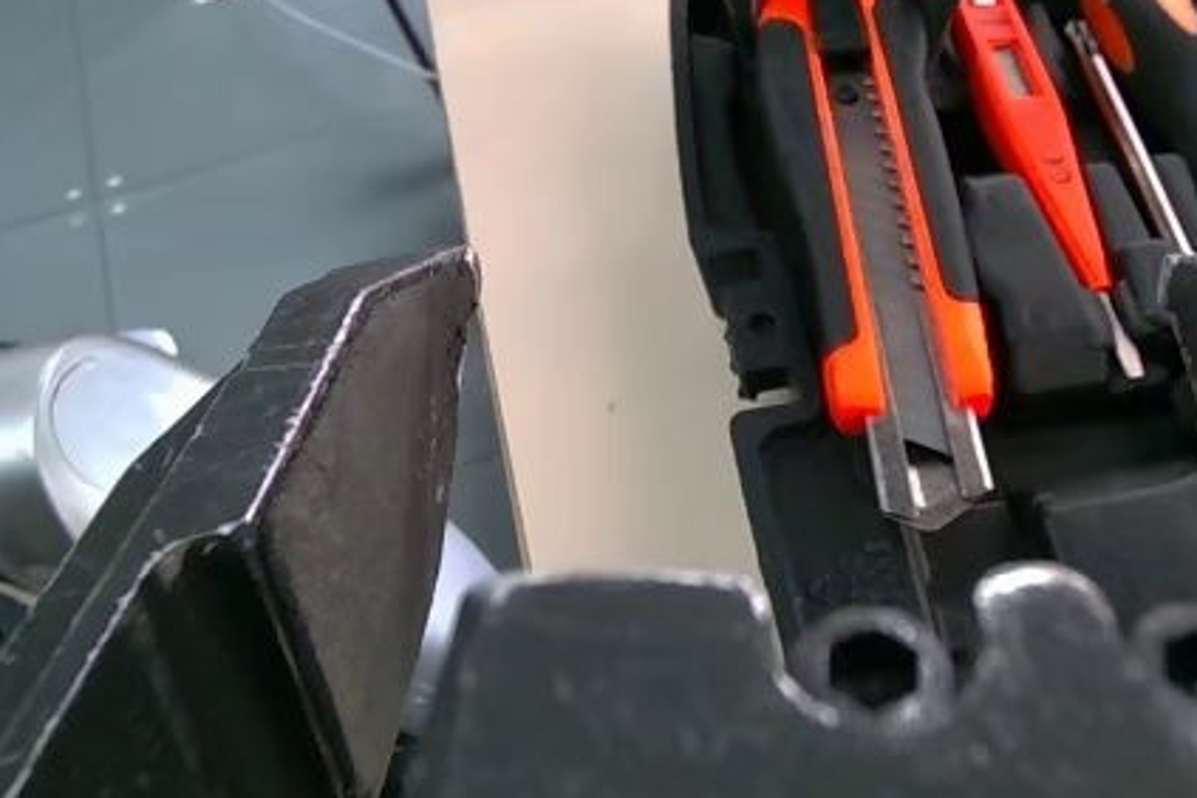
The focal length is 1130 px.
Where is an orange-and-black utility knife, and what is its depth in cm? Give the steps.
Pixel: (839, 29)
Opposite edges: (801, 231), (957, 201)
Apparent size = sqrt((957 - 801)**2 + (231 - 201)**2) = 159 px
True size ~ 3.1 cm
Distance = focal length * true size / apparent size = 1130 * 3.1 / 159 = 22.0 cm
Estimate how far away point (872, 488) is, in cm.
19.3
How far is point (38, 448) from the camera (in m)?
0.341
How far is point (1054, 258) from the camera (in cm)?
22.2
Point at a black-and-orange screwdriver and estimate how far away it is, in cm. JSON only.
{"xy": [1141, 15], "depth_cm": 26.4}
